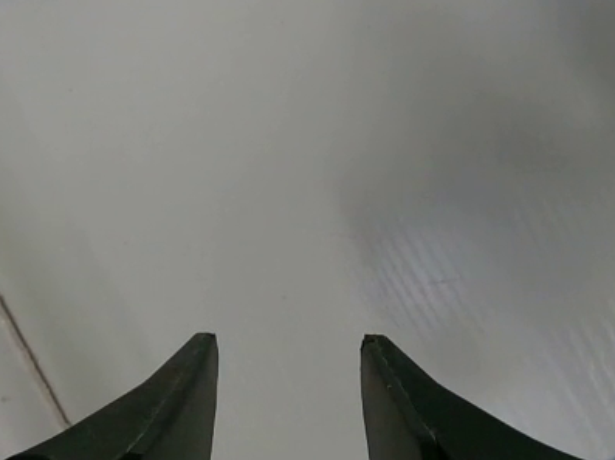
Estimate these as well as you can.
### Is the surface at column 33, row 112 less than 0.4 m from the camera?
yes

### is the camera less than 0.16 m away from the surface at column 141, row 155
no

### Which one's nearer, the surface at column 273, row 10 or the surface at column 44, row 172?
the surface at column 273, row 10

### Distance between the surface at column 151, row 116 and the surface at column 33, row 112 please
0.084 m

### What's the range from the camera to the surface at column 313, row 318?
0.270 m

